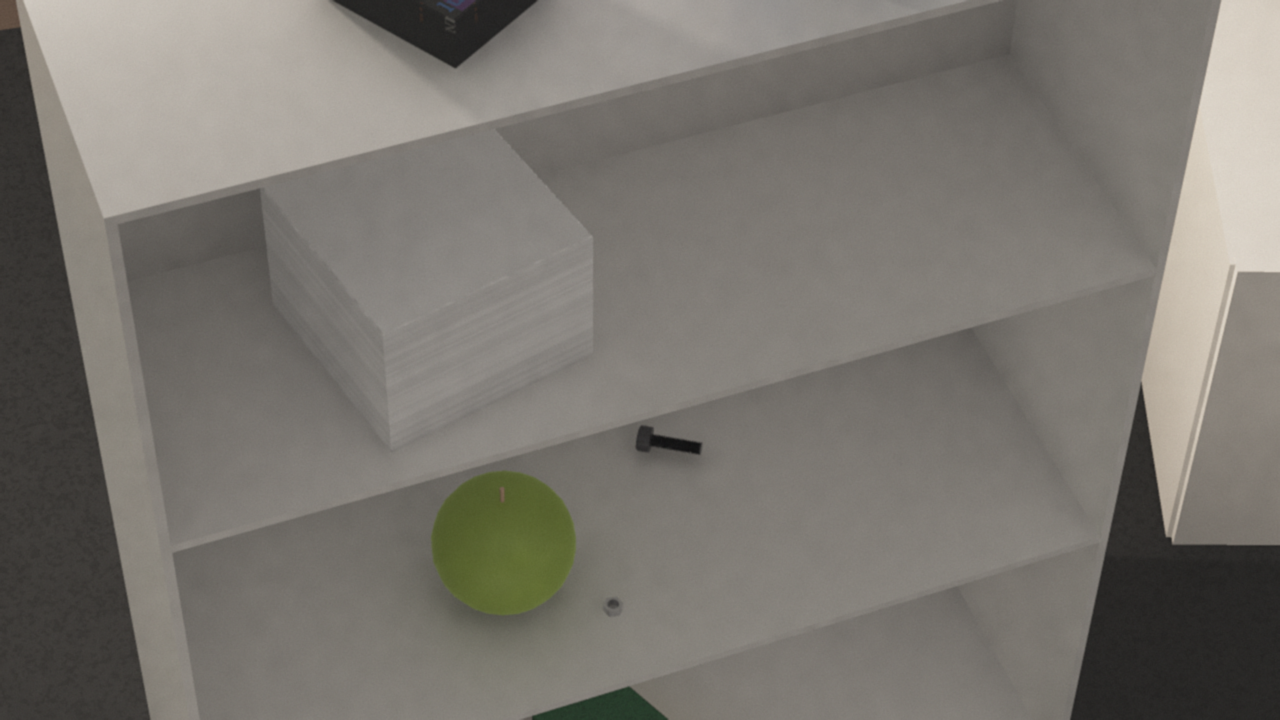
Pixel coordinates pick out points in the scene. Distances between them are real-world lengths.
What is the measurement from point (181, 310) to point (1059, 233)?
0.45 metres

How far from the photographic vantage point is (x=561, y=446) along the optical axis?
1717 millimetres

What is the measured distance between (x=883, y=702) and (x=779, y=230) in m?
0.45

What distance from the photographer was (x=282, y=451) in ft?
4.68

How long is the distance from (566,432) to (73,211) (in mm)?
258

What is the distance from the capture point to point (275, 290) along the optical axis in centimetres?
147.6

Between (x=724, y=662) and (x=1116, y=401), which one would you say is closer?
(x=1116, y=401)

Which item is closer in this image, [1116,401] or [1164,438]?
[1116,401]

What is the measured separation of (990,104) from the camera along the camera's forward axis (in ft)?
5.23

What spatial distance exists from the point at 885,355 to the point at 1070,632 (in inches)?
7.71

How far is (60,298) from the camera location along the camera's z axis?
2.09m

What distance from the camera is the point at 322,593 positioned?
1.64m

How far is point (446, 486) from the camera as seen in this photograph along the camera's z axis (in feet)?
5.56

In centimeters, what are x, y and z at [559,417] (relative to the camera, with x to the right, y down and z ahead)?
(-3.9, 2.8, 144.3)

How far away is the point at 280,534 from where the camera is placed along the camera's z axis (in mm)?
1671

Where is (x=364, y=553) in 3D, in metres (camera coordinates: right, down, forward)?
(-0.153, 0.108, 1.663)
